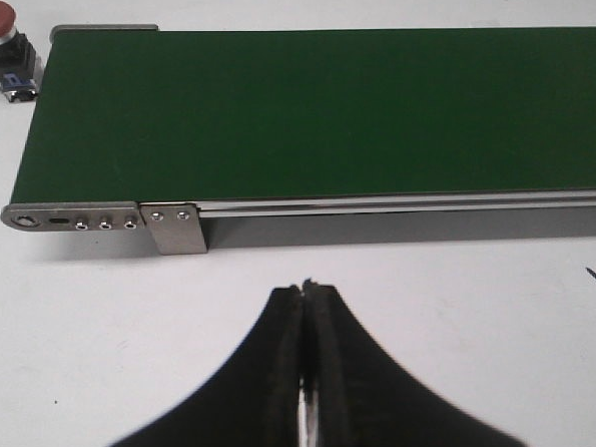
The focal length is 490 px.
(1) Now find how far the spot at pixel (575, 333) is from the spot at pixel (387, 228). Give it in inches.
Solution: approx. 5.9 in
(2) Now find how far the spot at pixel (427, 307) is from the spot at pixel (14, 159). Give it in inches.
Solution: approx. 13.4 in
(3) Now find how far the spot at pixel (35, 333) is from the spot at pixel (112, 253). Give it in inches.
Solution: approx. 2.8 in
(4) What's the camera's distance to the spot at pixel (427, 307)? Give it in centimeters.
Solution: approx. 35.6 cm
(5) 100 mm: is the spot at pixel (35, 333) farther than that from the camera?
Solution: yes
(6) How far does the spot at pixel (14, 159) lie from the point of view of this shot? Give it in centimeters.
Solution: approx. 39.9 cm
